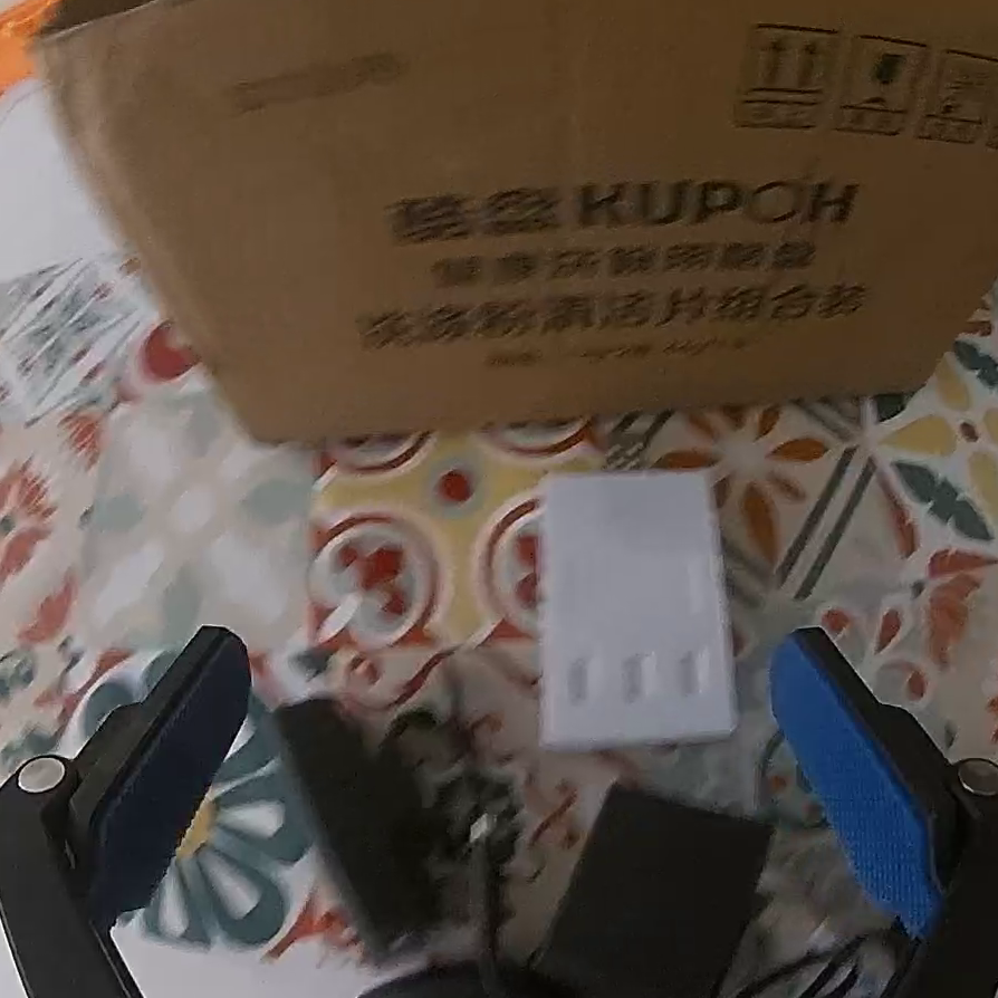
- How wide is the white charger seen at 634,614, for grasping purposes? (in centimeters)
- Best guess: 5.0 centimeters.
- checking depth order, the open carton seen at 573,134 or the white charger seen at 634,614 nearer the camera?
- The open carton is closer to the camera.
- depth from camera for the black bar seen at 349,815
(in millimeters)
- Estimated at 140 millimeters.
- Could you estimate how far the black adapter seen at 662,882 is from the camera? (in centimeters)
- 12.5 centimeters.
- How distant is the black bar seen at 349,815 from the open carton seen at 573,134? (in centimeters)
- roughly 15.4 centimeters
